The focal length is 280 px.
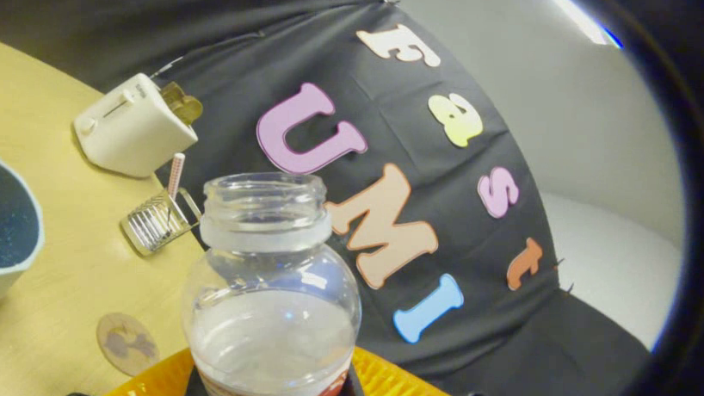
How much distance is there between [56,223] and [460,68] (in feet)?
5.111

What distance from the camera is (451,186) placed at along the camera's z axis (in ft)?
3.305

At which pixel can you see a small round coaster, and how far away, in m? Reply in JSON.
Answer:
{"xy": [126, 343], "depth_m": 0.156}

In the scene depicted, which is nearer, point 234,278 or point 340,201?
point 234,278

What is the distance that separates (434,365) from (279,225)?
3.461 ft

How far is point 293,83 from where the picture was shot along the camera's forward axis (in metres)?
0.909

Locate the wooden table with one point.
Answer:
(7, 113)

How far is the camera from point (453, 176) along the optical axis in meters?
1.022

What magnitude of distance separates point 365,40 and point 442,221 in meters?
0.897

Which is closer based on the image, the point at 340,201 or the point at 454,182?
the point at 340,201

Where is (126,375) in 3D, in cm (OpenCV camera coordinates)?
(-17.3, 16.2, 12.6)

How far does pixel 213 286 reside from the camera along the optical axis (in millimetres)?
78

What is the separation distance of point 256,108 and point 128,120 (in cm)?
58.2

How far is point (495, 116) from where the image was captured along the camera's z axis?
1199mm

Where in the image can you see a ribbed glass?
[157,220]

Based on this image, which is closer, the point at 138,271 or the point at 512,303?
the point at 138,271

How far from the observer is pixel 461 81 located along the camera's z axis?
3.846ft

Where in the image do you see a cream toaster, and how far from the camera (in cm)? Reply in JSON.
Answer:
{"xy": [134, 126], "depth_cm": 31.3}

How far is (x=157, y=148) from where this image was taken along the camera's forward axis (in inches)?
15.90

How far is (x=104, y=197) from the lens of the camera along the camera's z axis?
29.9cm

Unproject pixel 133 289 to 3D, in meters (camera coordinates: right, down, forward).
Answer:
(-0.242, 0.115, 0.232)
